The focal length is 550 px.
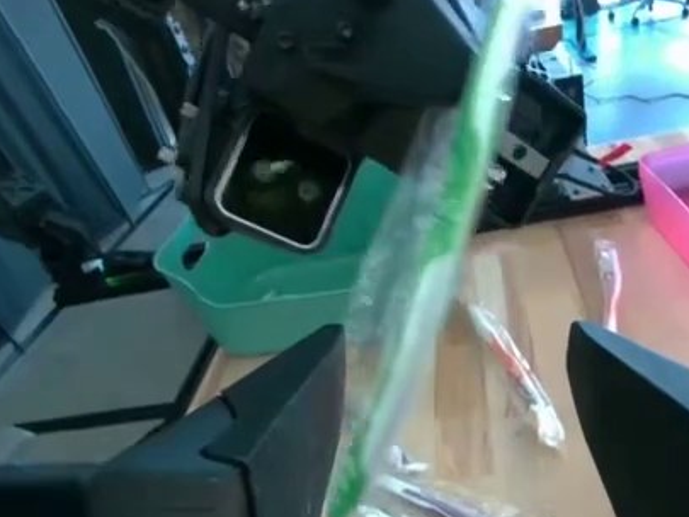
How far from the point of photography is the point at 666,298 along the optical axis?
45.6 centimetres

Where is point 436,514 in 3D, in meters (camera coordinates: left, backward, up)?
(-0.061, -0.356, -0.167)

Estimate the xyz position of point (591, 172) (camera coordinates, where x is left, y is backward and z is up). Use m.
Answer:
(-0.289, -0.617, 0.101)

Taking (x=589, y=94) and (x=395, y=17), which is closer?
(x=395, y=17)

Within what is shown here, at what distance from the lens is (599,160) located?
2.051 ft

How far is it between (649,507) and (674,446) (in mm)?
13

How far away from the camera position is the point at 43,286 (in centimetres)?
274.6

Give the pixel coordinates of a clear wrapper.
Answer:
(438, 211)

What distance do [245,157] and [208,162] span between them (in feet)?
0.04

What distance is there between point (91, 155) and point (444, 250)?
357.3cm

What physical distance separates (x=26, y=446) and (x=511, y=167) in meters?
0.72

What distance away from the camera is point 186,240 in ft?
1.93

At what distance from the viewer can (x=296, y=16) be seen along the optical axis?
0.16m

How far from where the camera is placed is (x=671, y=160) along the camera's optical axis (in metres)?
0.54

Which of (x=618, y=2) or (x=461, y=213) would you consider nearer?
(x=461, y=213)

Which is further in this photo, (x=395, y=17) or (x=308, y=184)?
(x=308, y=184)

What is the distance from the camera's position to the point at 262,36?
0.536 ft

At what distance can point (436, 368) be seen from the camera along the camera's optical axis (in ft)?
1.55
